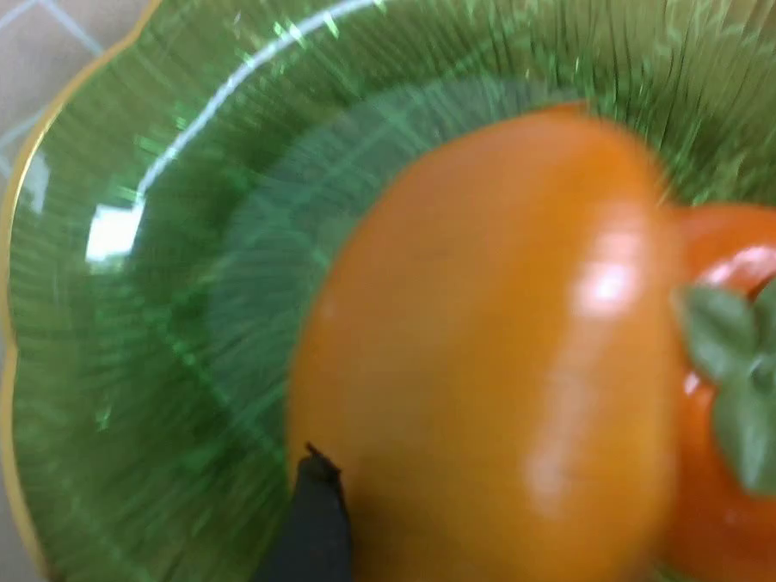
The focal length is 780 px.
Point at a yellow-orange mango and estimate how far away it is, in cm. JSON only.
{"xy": [491, 377], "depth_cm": 10.1}
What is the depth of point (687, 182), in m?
0.233
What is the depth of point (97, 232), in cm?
22.2
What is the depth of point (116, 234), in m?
0.225
